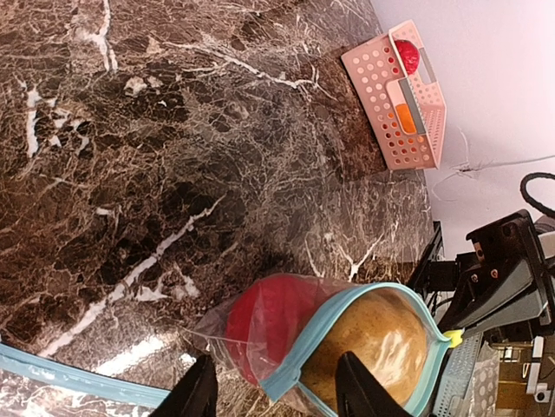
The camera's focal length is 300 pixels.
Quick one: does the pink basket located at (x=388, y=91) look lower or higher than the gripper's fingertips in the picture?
Higher
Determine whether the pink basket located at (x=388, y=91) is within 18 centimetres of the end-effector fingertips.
No
